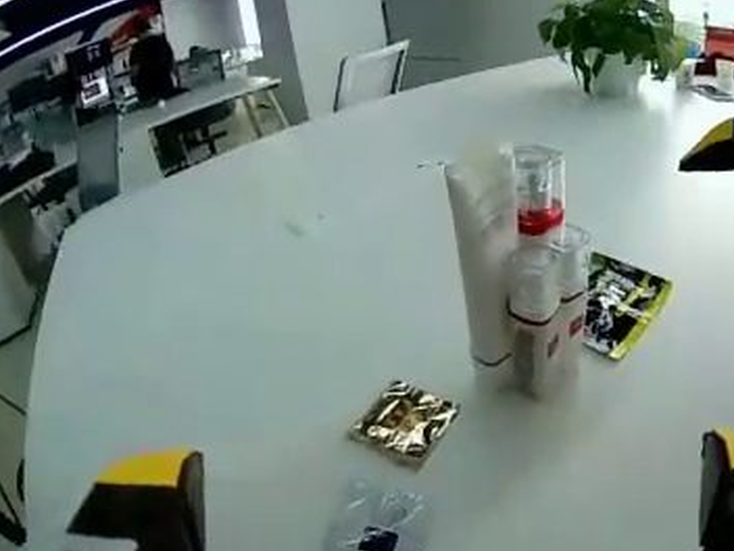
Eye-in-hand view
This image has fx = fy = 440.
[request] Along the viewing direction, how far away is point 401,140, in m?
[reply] 0.875 metres
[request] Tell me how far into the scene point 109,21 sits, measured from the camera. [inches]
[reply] 157.3 inches
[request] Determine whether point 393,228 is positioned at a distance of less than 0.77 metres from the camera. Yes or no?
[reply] yes
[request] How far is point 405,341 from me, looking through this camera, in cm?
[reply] 39.3 centimetres
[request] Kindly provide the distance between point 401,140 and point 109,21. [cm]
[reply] 527.2 centimetres
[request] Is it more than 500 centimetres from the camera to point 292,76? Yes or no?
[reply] no
